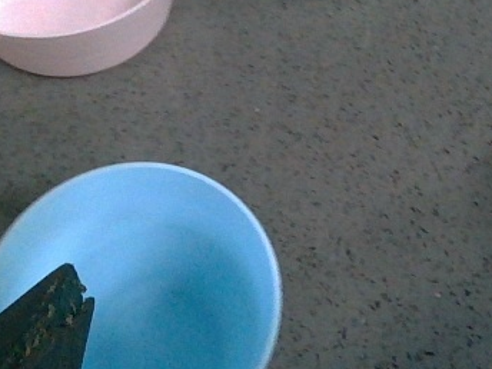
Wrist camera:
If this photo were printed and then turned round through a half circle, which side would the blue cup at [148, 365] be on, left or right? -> right
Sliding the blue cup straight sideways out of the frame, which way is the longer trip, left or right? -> right
